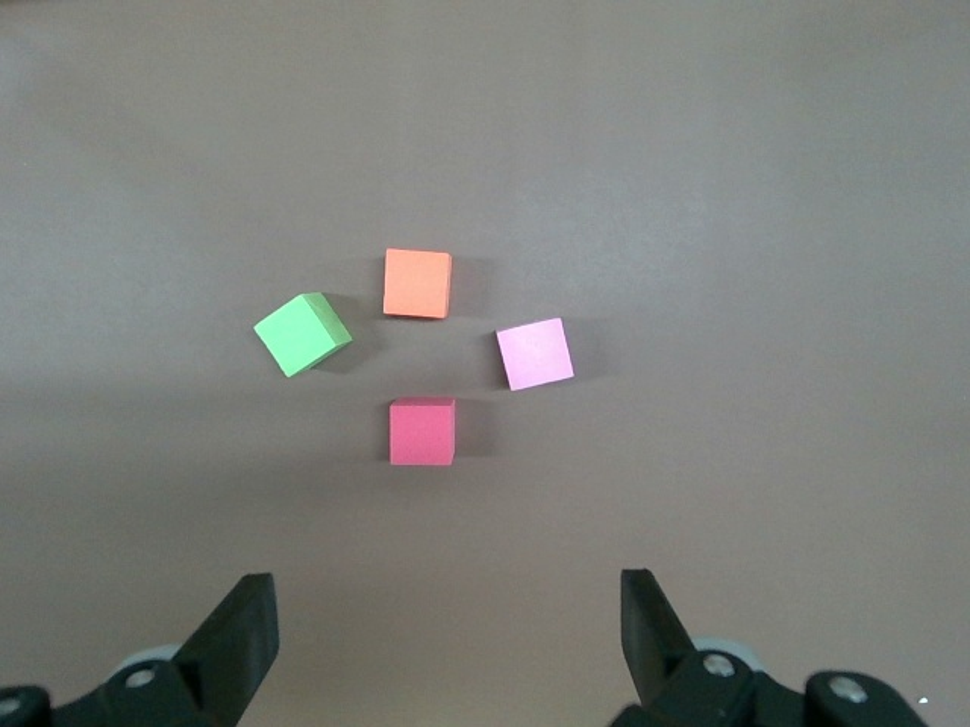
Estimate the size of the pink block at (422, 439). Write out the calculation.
Actual size ≈ 6.4 cm
Edges: (422, 399), (422, 464)
Size in pixels = 464 - 399 = 65 px
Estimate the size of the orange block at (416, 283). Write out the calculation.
Actual size ≈ 6.2 cm
Edges: (415, 315), (419, 250)
Size in pixels = √((419 - 415)² + (315 - 250)²) = 65 px
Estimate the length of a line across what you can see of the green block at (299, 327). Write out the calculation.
Actual size ≈ 6.2 cm
Edges: (284, 305), (320, 359)
Size in pixels = √((320 - 284)² + (359 - 305)²) = 65 px
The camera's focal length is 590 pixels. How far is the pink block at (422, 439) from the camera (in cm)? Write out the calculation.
Distance = focal length × actual size / size in pixels = 590 × 6.4 / 65 = 58.1 cm
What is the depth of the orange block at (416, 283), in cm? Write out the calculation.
Distance = focal length × actual size / size in pixels = 590 × 6.2 / 65 = 56.3 cm
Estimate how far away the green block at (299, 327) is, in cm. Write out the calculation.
Distance = focal length × actual size / size in pixels = 590 × 6.2 / 65 = 56.3 cm
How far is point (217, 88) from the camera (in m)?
0.601
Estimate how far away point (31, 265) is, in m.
0.624
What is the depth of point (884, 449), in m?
0.625
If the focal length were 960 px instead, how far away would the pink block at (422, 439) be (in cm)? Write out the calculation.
Distance = focal length × actual size / size in pixels = 960 × 6.4 / 65 = 94.5 cm
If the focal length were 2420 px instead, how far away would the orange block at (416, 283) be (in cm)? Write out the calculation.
Distance = focal length × actual size / size in pixels = 2420 × 6.2 / 65 = 230.8 cm
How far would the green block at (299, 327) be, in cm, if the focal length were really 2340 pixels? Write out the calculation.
Distance = focal length × actual size / size in pixels = 2340 × 6.2 / 65 = 223.2 cm
